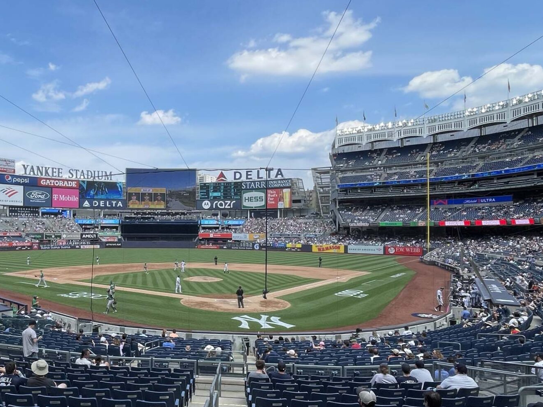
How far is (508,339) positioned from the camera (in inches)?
711

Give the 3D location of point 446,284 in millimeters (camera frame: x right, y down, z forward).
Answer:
(13519, 6624, 39981)

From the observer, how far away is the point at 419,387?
10.3m

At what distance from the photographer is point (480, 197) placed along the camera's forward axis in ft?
263

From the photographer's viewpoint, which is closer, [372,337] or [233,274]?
[372,337]

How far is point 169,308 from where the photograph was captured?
26.9 m

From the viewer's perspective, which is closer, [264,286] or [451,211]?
[264,286]

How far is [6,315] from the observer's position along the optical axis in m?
20.1

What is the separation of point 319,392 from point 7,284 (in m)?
31.3

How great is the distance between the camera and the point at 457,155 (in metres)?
86.8

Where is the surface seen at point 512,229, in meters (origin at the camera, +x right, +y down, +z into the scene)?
(33.66, 3.98, 74.41)

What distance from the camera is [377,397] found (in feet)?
29.9

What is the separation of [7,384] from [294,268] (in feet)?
140

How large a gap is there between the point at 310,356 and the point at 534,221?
59381 mm

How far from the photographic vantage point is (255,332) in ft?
74.4

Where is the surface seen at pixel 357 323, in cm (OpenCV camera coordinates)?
(437, 650, 2566)

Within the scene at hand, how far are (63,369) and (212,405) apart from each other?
5.49 m

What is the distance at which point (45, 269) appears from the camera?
42008mm

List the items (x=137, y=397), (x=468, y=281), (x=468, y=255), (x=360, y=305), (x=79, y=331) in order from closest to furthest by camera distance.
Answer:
(x=137, y=397) < (x=79, y=331) < (x=360, y=305) < (x=468, y=281) < (x=468, y=255)

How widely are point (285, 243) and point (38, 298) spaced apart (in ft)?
169

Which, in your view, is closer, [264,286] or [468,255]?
[264,286]

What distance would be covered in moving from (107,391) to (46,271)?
1484 inches

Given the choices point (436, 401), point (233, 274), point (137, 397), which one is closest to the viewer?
point (436, 401)
